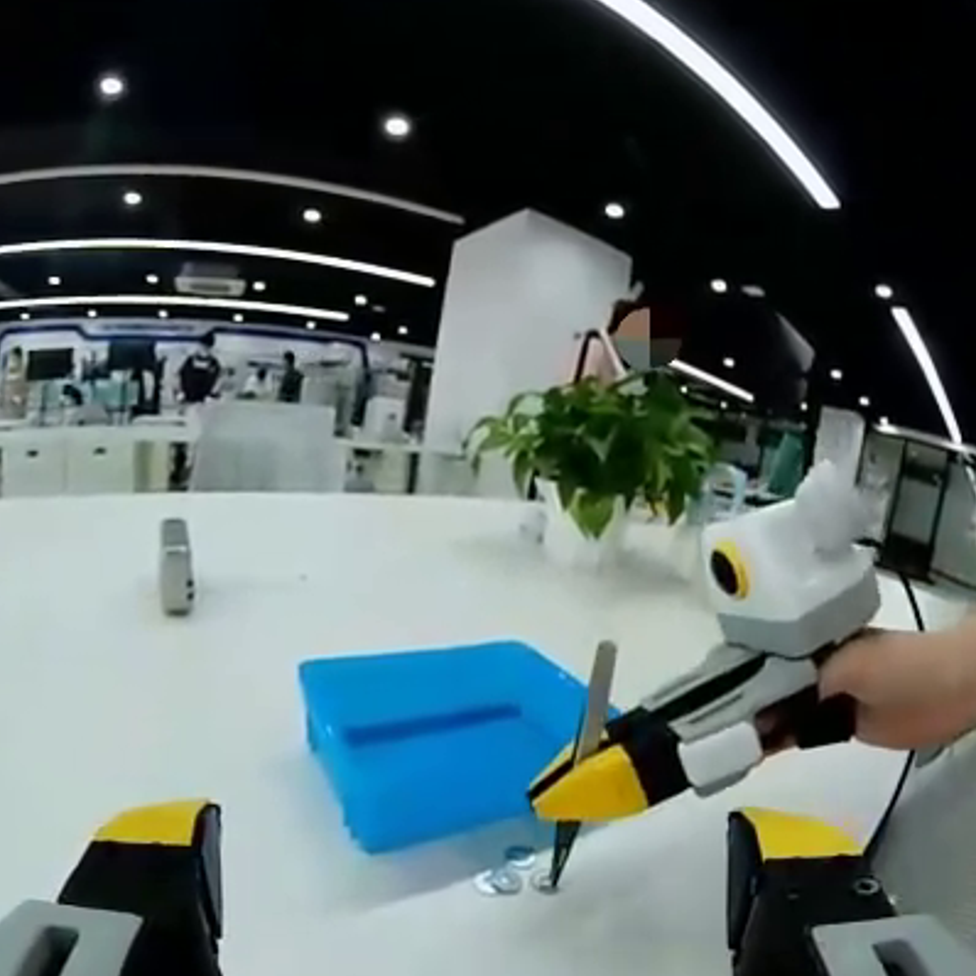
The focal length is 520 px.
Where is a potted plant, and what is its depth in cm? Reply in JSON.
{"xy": [606, 449], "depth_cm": 70.1}
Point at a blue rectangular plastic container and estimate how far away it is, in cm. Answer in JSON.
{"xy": [432, 744], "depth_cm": 32.3}
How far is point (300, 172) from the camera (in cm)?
264.1
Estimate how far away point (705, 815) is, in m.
0.279
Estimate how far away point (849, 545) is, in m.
0.184
